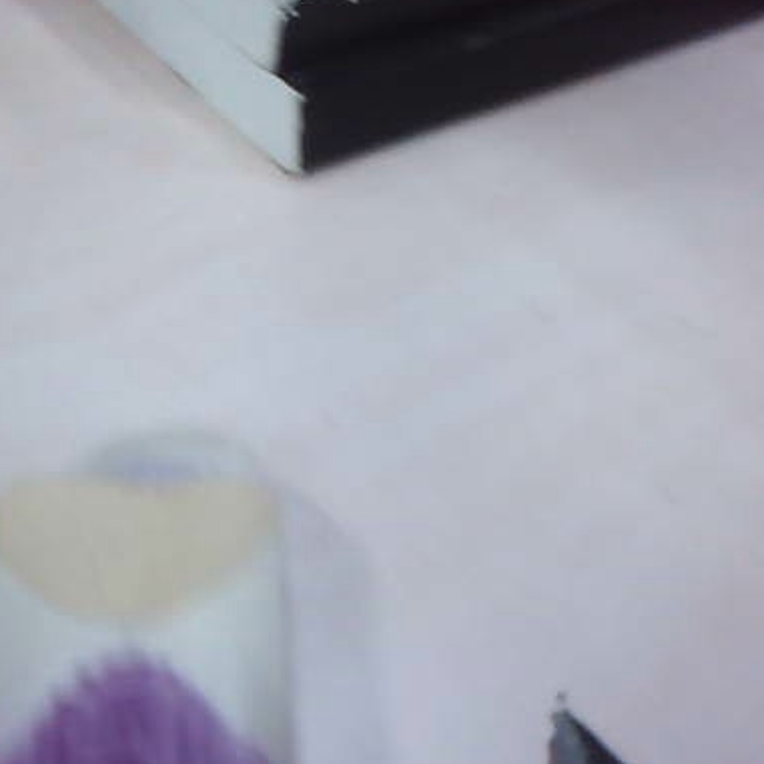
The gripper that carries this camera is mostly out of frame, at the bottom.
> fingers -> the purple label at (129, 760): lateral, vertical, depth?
The fingertips need to go 0.5 in left, 1.1 in down and 0.8 in forward.
